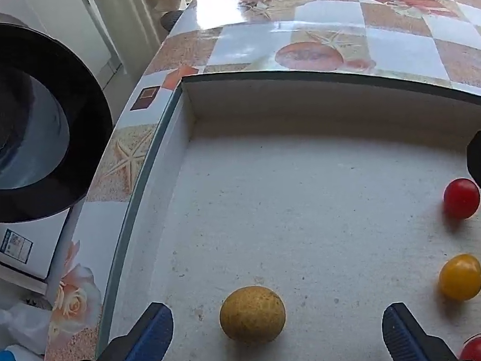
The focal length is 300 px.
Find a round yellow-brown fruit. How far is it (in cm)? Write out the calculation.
Location: (254, 312)
Edge pixels: (219, 314), (285, 314)
Size in pixels = 285 - 219 = 66 px
Physical size ~ 2.7 cm
Distance = focal length * physical size / size in pixels = 300 * 2.7 / 66 = 12.3 cm
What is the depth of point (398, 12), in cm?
24.0
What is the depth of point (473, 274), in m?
0.12
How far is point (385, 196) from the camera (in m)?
0.16
